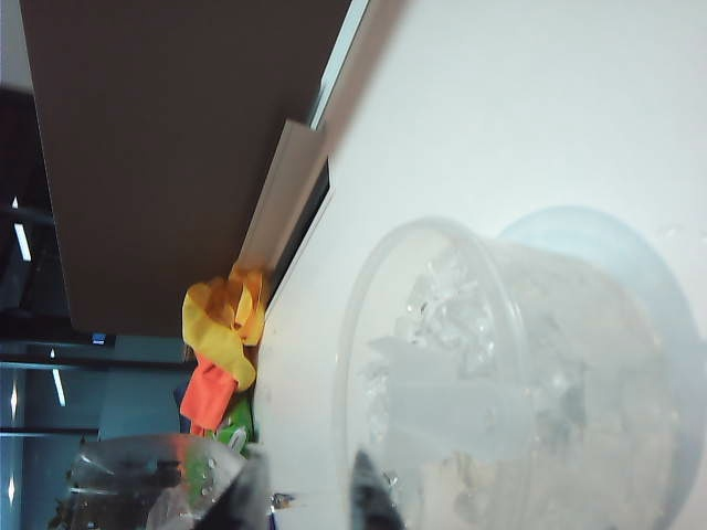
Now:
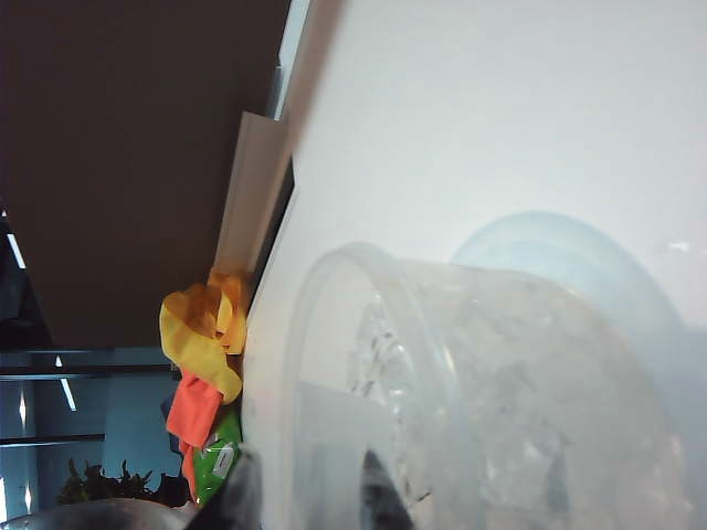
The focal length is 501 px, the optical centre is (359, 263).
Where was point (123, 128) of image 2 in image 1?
[174, 125]
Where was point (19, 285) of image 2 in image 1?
[21, 276]
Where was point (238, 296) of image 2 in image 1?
[258, 290]
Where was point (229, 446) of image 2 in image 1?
[241, 430]
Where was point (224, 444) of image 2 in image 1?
[237, 428]
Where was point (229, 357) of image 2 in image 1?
[245, 347]
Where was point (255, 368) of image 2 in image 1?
[272, 357]
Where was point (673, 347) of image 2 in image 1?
[668, 302]
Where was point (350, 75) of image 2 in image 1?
[396, 91]
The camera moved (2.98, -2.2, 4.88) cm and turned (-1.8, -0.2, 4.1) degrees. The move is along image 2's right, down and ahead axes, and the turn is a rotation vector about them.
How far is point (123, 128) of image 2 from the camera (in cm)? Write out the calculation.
Same point in image 1: (174, 125)
Lens distortion: small
With the camera's turn undone = (174, 125) rotated by (1.8, 0.2, -4.1) degrees = (164, 122)
Parallax in x = 164 - 123 = 41 px
Pixels from centre = 164 - 359 = -195 px
Depth = (focal length * move right - pixels from centre * move ahead) / parallax = (501 * 2.98 - (-195) * 4.88) / 41 = (1492.98 - (-951.6)) / 41 = 2444.58 / 41 = 59.6 cm
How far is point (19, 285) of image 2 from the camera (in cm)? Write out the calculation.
Same point in image 1: (21, 276)
Lens distortion: small
With the camera's turn undone = (21, 276) rotated by (1.8, 0.2, -4.1) degrees = (25, 284)
Parallax in x = 25 - 19 = 6 px, too small to triangulate
Depth by eye ~ 474.5 cm
